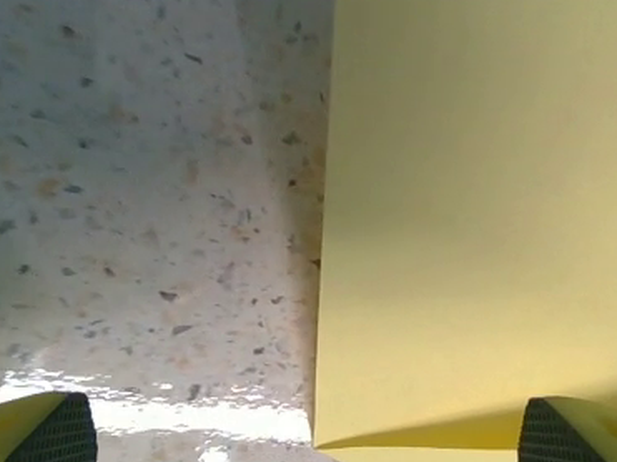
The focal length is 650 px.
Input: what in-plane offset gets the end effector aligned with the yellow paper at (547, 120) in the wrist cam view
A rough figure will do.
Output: Right: 43 mm; up: 31 mm.
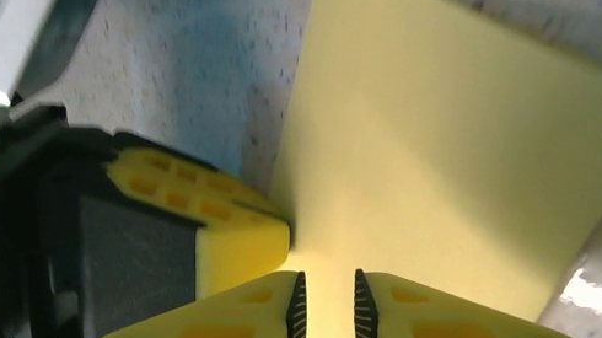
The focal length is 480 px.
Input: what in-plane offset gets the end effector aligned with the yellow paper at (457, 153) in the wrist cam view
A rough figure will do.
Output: Right: 31 mm; up: 13 mm.
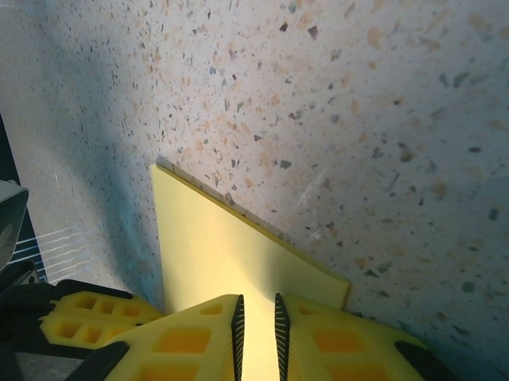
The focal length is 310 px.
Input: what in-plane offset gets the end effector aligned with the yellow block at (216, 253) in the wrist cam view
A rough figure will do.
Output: Left: 16 mm; up: 1 mm.
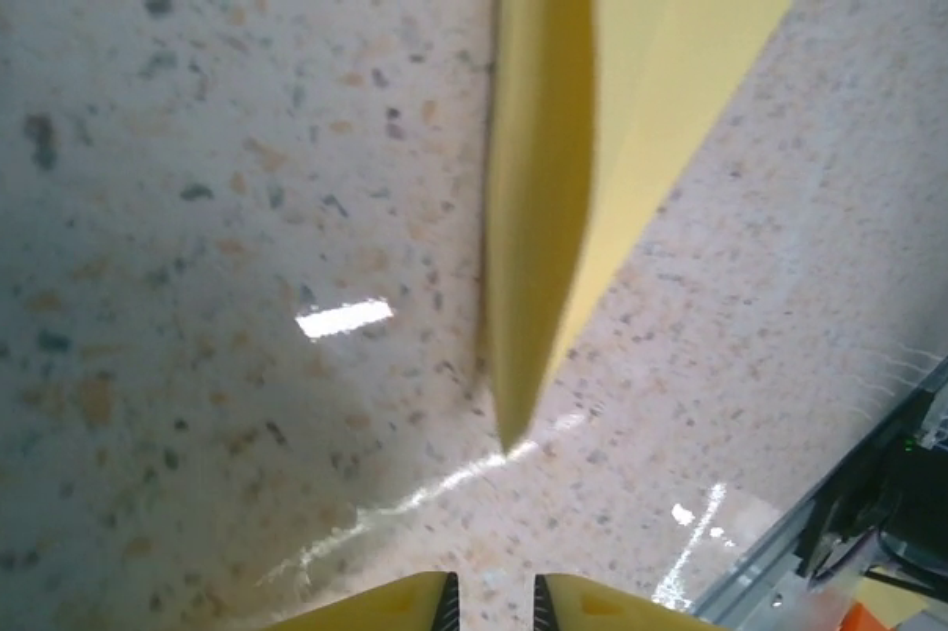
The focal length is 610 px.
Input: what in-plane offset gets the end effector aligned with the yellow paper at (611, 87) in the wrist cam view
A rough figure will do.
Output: Right: 16 mm; up: 70 mm.
